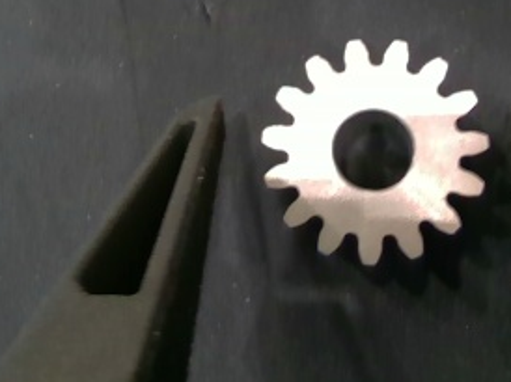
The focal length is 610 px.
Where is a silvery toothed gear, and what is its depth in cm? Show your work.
Position in the image: (392, 92)
Opposite edges: (284, 152), (482, 152)
Apparent span = 482 − 284 = 198 px
Physical span ≈ 3.8 cm
Distance = focal length × physical span ÷ apparent span = 610 × 3.8 ÷ 198 = 11.7 cm
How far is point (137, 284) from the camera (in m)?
0.09
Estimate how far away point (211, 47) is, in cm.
14.3
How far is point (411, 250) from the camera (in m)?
0.12
